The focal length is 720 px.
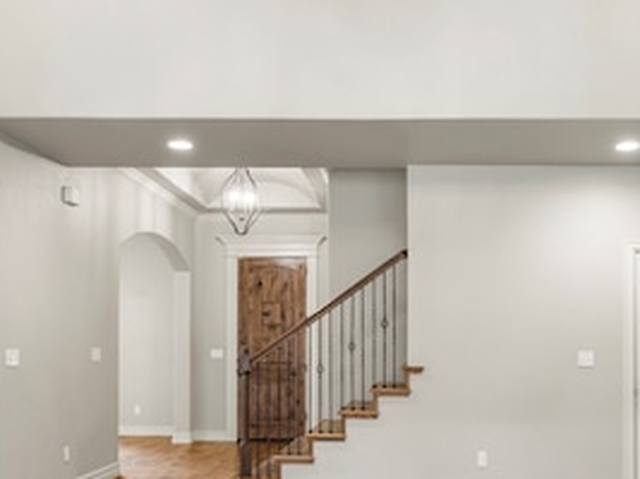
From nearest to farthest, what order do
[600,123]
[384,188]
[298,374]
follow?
1. [600,123]
2. [384,188]
3. [298,374]

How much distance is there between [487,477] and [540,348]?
1.12 meters

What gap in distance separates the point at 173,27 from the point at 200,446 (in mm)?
5748

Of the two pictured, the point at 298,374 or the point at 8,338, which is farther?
the point at 298,374

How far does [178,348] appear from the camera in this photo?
9.58 meters

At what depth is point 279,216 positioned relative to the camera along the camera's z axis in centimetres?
973

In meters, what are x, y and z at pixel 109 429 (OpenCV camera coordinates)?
(-1.96, 1.82, 6.87)

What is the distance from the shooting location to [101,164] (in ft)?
20.5

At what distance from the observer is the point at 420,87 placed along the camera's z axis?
15.7 ft

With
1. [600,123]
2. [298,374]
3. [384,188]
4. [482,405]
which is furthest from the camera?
[298,374]

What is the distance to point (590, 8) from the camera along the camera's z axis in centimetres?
471

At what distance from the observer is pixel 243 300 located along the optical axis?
31.7 ft

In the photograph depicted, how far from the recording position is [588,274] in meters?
5.57

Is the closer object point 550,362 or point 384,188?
point 550,362

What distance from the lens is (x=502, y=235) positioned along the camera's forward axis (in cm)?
571

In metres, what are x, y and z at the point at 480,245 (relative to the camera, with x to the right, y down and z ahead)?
(1.31, 0.06, 5.72)

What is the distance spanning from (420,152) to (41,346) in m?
3.26

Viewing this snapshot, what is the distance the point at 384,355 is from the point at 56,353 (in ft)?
8.98

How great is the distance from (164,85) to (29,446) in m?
2.84

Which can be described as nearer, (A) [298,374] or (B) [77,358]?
(B) [77,358]

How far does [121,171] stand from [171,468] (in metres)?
3.07

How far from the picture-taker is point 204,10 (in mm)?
4994

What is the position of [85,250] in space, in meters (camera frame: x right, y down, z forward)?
(-2.00, 0.13, 6.59)
